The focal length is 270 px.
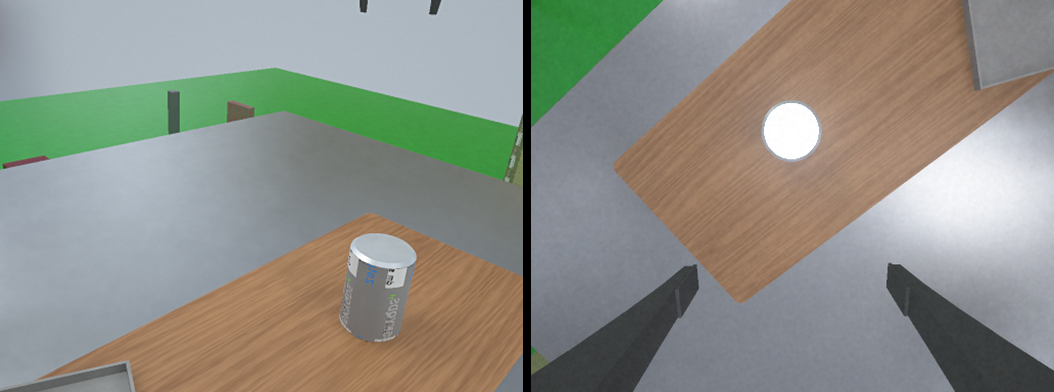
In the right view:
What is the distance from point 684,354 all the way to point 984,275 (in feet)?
1.875

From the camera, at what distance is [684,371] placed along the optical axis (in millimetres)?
533

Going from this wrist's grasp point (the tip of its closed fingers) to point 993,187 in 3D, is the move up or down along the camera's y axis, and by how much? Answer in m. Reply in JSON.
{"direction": "up", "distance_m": 0.045}

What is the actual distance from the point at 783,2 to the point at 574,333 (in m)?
0.687

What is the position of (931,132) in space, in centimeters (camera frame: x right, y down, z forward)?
(22.2, -10.2, 43.7)

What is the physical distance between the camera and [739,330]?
51.3 cm

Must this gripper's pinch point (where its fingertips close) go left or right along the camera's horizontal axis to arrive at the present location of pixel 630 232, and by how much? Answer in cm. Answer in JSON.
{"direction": "left", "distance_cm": 28.2}

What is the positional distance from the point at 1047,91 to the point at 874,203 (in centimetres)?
31.1

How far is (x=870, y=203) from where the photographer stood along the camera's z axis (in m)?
0.461

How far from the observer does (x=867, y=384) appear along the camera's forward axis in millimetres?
532

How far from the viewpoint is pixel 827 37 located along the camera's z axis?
41.3 cm

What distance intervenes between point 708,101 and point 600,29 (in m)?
1.165

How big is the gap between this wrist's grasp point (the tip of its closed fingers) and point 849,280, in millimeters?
417

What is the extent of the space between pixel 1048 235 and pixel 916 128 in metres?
0.298

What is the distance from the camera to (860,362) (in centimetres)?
52.2

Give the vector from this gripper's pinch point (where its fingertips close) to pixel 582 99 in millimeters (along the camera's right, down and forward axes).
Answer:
(-334, -184, 332)

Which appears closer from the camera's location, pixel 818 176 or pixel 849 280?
pixel 818 176

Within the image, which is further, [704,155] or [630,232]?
[630,232]

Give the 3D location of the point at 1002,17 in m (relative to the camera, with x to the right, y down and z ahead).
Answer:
(0.306, -0.260, 0.401)

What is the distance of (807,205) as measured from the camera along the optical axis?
1.522 feet

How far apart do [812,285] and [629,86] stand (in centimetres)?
44.7

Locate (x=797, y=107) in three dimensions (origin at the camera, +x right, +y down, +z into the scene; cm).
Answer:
(0.5, -10.5, 32.8)

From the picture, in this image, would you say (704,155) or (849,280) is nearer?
(704,155)

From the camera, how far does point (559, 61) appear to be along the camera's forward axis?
121.0 centimetres

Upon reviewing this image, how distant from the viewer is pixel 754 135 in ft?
1.452
